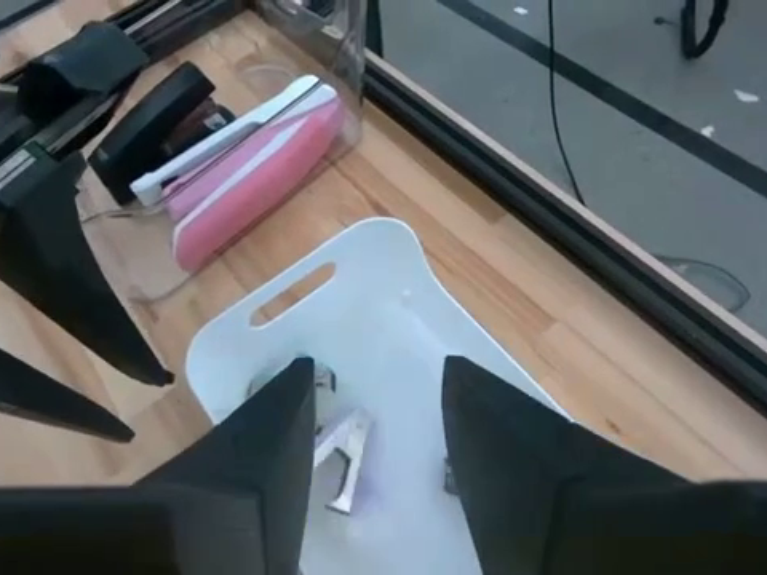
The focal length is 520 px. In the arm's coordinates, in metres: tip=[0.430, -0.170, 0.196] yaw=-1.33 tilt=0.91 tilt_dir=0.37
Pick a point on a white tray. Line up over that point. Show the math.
White tray: at (381, 321)
Going straight down, the gripper lands at: (411, 513)
Gap right in the picture ≈ -0.012 m
Gap up in the picture ≈ 0.116 m
Picture right, in the arm's axes = (cos(yaw), sin(yaw)) = (cos(-1.33), sin(-1.33)) = (0.238, -0.971)
Picture up, in the arm's axes = (-sin(yaw), cos(yaw)) = (0.971, 0.238)
Move = gap right × picture right + gap up × picture up = -0.012 × (0.238, -0.971) + 0.116 × (0.971, 0.238) = (0.110, 0.039) m
Goal = tip + move = (0.430, -0.170) + (0.110, 0.039) = (0.540, -0.131) m
Distance to move = √(0.110² + 0.039²) = 0.117 m
Lined up already (within 0.02 m)? 0.117 ≥ 0.02, so no
